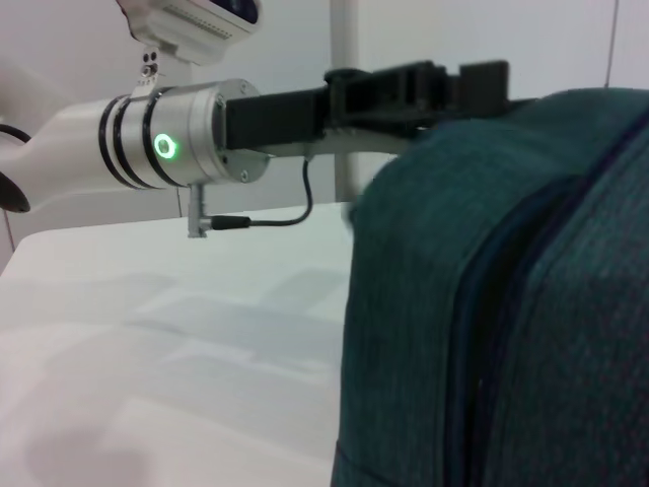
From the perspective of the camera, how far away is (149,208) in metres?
1.156

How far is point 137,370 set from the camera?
0.415 meters

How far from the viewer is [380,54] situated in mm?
935

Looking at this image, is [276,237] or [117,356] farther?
[276,237]

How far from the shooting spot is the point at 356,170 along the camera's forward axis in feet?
3.610

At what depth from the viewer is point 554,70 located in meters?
0.596

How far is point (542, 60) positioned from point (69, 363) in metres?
0.502

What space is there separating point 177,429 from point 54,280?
0.250 m

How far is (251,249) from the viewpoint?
0.614 meters

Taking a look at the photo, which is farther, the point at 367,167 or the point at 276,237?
the point at 367,167

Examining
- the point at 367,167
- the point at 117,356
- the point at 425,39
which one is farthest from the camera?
the point at 367,167

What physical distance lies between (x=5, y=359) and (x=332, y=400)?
0.228 metres

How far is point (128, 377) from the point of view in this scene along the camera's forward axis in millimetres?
408

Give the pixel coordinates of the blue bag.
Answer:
(507, 305)

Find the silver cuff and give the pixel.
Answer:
[184, 137]

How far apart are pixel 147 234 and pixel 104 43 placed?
1.634 ft

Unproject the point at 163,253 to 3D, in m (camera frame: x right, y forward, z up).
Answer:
(-0.164, 0.603, -0.008)

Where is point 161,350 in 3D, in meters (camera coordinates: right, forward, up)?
(-0.121, 0.438, -0.075)

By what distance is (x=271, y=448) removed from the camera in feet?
1.141
